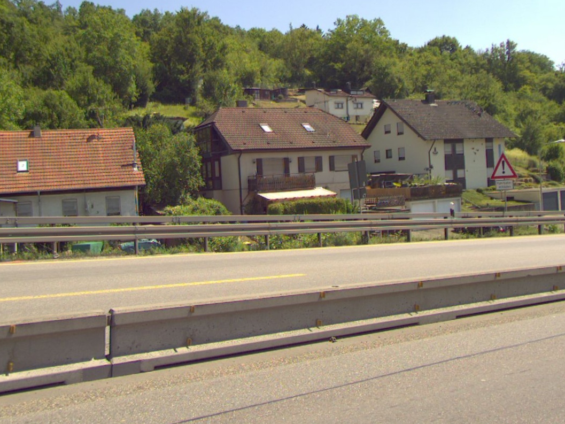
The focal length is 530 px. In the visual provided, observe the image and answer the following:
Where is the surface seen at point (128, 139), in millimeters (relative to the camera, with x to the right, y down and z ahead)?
(-11844, -5355, 38966)

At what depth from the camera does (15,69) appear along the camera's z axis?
190 ft

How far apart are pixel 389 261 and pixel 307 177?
97.8ft

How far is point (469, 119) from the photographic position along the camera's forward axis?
2528 inches

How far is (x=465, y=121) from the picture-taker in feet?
208

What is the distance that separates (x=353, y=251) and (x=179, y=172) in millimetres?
26155

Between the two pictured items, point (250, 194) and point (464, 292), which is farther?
point (250, 194)

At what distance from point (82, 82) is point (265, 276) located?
50070mm

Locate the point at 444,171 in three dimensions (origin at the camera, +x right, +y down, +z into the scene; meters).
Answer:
(17.46, -4.38, 60.63)

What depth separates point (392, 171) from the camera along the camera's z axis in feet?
177

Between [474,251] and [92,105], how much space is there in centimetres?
4546

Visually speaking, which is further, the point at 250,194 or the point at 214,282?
the point at 250,194

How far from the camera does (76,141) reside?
37363 millimetres

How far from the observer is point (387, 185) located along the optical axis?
4912cm

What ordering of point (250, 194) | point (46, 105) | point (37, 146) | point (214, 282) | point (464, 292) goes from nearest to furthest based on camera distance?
point (464, 292)
point (214, 282)
point (37, 146)
point (250, 194)
point (46, 105)

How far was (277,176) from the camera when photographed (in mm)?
40011

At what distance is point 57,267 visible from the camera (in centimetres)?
948

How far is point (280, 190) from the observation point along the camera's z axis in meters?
39.3

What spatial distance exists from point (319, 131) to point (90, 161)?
19.1 meters

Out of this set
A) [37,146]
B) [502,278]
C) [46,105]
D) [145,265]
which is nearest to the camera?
[502,278]

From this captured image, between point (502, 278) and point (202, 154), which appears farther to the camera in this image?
point (202, 154)

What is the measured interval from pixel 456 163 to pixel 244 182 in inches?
1213

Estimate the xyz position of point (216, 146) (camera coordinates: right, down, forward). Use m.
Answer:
(-5.36, -5.10, 42.05)
